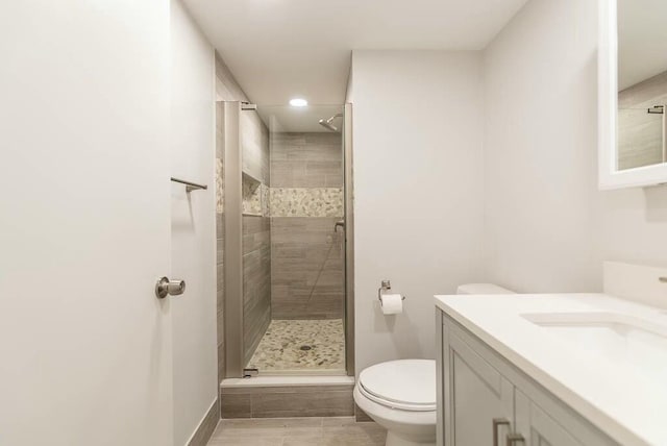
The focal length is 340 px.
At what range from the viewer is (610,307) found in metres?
0.95

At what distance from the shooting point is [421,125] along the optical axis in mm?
2057

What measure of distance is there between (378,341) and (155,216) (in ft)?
4.98

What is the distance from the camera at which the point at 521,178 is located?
1.68 metres

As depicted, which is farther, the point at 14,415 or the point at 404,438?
the point at 404,438

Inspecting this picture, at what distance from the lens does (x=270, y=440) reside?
1.81 meters

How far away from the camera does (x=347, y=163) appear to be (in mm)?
2125

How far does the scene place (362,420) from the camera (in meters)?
1.96

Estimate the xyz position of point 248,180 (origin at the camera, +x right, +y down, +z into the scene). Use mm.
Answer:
(-599, -298, 2391)

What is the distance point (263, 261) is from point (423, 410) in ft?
5.85

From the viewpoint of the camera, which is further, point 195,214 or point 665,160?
point 195,214

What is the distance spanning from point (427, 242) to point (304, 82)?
150 cm

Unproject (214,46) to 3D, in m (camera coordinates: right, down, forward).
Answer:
(-0.70, -1.04, 1.99)

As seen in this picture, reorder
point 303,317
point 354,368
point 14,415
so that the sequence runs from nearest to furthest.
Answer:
point 14,415 → point 354,368 → point 303,317

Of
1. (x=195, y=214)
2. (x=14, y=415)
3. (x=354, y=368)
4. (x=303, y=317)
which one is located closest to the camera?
(x=14, y=415)

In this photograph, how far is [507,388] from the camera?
2.28 feet

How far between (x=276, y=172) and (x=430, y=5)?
1778mm

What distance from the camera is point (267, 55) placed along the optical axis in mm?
2117

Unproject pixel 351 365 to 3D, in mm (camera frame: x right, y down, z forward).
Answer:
(112, 876, 2086)

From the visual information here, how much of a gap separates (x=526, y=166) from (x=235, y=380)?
202cm

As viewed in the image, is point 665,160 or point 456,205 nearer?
point 665,160

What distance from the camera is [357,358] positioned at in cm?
202

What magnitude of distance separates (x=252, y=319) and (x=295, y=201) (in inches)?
42.3
